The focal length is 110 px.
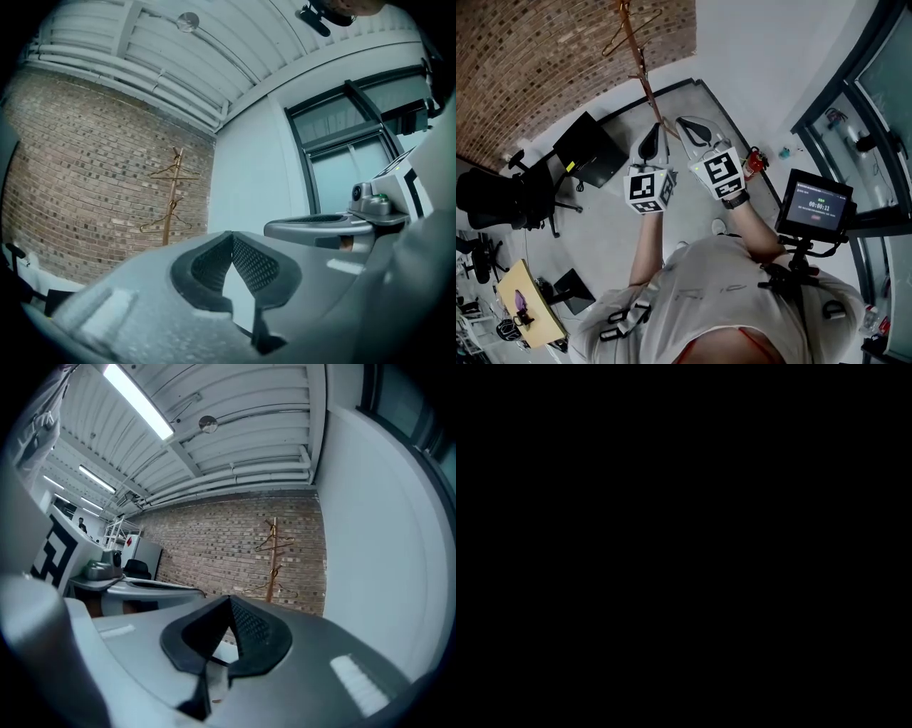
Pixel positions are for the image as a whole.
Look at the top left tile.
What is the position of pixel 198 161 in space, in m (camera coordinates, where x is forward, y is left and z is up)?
(1.438, 0.428, 0.265)

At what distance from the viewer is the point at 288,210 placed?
0.685 metres

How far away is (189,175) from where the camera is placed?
1.305 meters

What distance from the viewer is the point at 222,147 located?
1.554m

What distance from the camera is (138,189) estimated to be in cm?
87.2

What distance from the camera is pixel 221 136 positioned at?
1679 mm

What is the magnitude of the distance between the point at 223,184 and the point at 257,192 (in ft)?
1.616

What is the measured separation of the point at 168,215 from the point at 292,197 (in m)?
0.812

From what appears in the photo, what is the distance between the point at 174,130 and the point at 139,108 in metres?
0.552

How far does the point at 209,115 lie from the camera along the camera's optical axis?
137.6 centimetres

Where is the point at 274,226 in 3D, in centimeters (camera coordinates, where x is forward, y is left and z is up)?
(10.7, -5.1, -5.1)

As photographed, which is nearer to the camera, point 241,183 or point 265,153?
point 265,153

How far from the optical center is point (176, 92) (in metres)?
1.015

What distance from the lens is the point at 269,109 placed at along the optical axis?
1.068 m

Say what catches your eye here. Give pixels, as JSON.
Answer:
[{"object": "brick wall", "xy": [85, 178]}]

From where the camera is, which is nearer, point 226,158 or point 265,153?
point 265,153

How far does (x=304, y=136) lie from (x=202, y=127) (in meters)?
1.450
